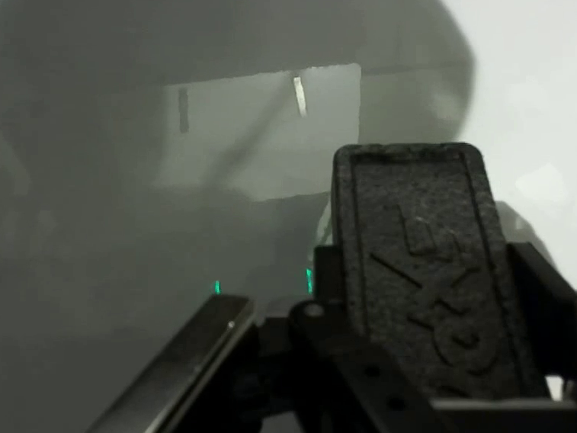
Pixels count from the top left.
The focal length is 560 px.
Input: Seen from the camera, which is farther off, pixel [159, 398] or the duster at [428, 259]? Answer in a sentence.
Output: The duster at [428, 259] is further away.
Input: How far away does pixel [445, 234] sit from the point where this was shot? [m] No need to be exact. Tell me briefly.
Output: Somewhere near 0.16 m.
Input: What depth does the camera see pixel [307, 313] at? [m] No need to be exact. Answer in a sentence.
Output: It's roughly 0.12 m from the lens.
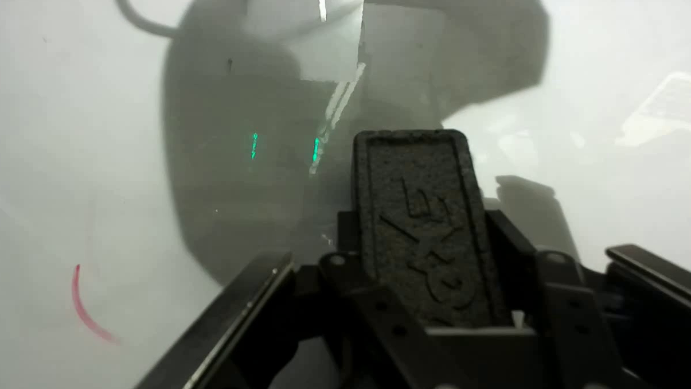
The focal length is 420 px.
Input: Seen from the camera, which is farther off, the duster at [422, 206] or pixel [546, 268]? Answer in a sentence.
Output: The duster at [422, 206] is further away.
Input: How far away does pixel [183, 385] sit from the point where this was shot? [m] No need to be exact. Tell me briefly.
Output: Somewhere near 0.08 m.
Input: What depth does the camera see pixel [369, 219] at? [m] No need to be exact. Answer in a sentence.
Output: It's roughly 0.16 m from the lens.
